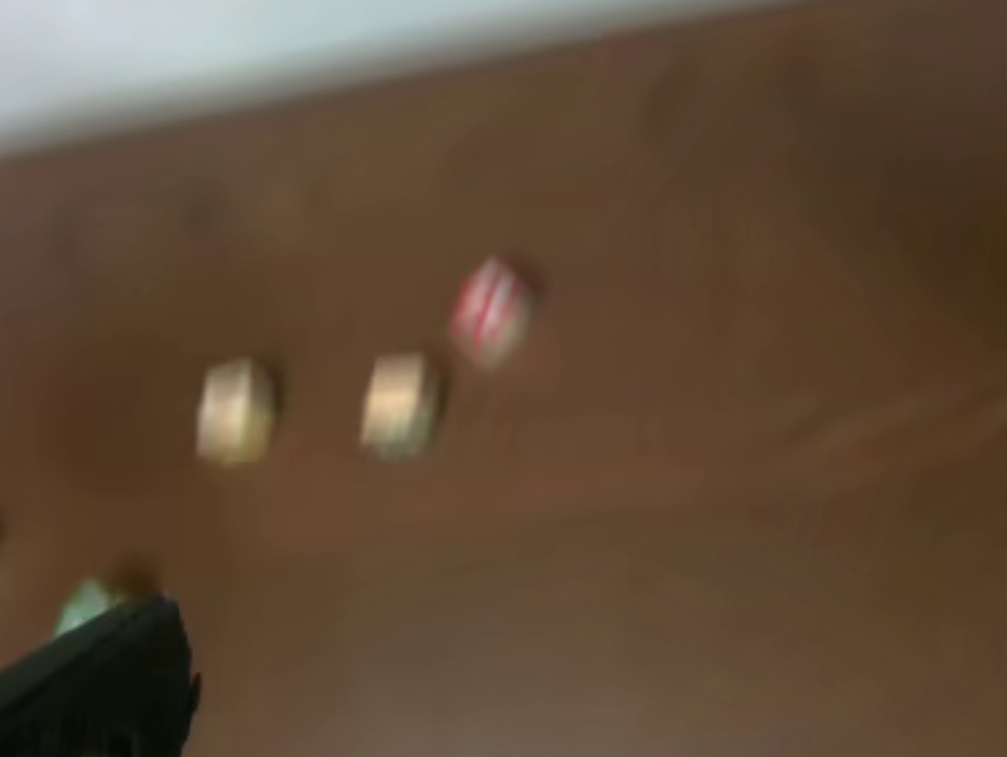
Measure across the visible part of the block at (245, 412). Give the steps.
True span ≈ 4.3 cm
Edge pixels: (199, 412), (275, 412)
Span in the image = 275 - 199 = 76 px
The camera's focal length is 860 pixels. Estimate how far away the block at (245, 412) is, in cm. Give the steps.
Distance = focal length * true span / span in the image = 860 * 4.3 / 76 = 48.7 cm
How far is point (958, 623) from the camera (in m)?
0.412
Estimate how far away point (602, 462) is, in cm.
47.6
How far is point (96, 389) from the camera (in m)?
0.562
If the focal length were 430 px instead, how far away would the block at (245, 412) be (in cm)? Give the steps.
Distance = focal length * true span / span in the image = 430 * 4.3 / 76 = 24.3 cm
